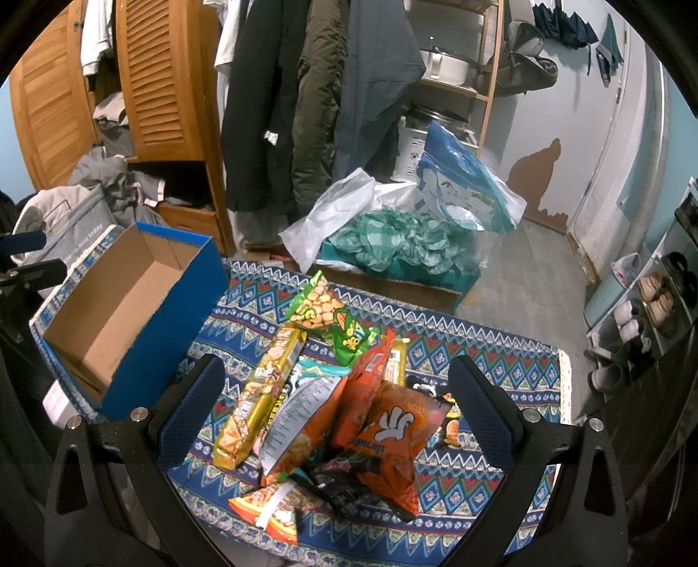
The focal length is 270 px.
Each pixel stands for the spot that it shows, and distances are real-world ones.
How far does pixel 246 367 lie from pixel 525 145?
1632mm

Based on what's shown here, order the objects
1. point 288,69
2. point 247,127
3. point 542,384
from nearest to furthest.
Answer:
point 542,384 < point 288,69 < point 247,127

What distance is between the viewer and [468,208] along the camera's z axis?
16.69 inches

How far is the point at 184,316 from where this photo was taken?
13.55 inches

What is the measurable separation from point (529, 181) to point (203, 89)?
5.447ft

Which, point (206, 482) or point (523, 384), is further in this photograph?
point (523, 384)

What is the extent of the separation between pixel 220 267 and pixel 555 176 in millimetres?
1740

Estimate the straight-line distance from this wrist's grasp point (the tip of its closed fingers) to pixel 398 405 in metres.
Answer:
0.153

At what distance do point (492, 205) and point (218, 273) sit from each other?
1.538 feet

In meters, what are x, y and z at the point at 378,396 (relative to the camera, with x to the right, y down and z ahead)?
(0.045, 0.127, 0.278)

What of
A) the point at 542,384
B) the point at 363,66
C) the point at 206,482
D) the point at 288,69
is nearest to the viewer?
the point at 206,482

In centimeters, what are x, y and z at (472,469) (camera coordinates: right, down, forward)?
(18.3, 25.5, 26.8)

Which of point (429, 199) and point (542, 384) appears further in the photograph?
point (429, 199)

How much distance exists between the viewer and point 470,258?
473 mm

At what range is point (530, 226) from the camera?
1.348m

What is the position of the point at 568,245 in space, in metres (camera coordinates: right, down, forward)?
(1.486, -0.235, 1.251)

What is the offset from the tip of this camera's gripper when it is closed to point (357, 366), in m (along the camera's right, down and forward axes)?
(0.023, 0.067, 0.189)

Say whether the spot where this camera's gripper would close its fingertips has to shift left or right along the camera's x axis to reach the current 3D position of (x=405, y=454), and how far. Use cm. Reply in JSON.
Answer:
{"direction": "right", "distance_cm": 5.9}

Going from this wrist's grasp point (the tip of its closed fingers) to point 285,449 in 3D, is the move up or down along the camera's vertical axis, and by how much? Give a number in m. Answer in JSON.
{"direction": "down", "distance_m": 0.134}

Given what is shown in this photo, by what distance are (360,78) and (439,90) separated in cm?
50.8

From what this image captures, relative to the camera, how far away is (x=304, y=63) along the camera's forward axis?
1.260 feet

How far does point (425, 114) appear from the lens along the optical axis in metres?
0.615

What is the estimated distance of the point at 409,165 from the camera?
670 mm

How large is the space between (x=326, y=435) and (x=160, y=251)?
1.489 feet

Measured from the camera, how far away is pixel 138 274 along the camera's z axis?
451 millimetres

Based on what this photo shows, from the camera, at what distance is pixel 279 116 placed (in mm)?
529

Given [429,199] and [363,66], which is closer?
[363,66]
